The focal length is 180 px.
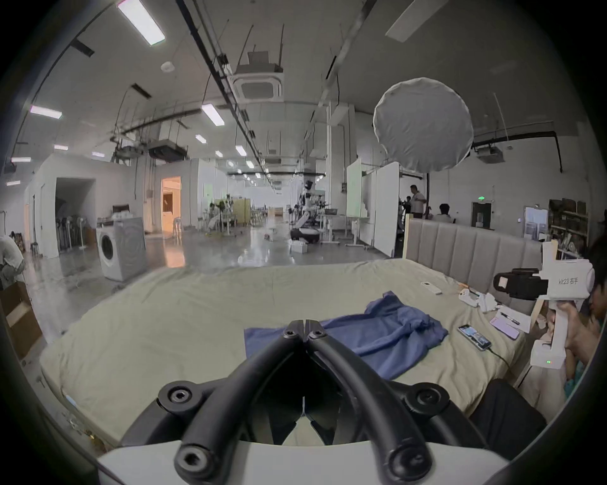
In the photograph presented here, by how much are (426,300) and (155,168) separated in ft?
29.084

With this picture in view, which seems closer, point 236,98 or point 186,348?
point 186,348

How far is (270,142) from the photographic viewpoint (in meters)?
7.403

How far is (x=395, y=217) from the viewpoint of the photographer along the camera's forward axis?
9.220 ft

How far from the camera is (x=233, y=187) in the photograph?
23.178 feet

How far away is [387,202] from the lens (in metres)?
3.109

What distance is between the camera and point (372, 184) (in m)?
3.757

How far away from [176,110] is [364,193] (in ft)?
23.750

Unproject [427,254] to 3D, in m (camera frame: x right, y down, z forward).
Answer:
(0.894, 0.082, 1.099)

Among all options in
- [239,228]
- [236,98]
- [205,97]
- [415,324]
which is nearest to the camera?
[415,324]

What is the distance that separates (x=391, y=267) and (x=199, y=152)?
8378 mm

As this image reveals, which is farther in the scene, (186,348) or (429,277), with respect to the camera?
(429,277)

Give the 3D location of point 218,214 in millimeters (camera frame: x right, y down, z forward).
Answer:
(-3129, -1057, 6106)

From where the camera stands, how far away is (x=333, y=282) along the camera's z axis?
94.6cm

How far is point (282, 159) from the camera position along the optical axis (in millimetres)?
7655

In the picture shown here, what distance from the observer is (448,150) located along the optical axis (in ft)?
3.267

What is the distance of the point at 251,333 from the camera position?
0.507 meters

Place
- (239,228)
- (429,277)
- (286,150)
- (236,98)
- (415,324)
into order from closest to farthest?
(415,324), (429,277), (236,98), (239,228), (286,150)

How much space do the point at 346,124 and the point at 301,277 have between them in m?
6.831

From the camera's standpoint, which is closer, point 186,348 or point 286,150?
point 186,348

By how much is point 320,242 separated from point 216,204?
4361mm

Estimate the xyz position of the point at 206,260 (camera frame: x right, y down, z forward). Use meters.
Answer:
(-1.758, 0.305, 2.965)

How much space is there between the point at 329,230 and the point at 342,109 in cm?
334.8
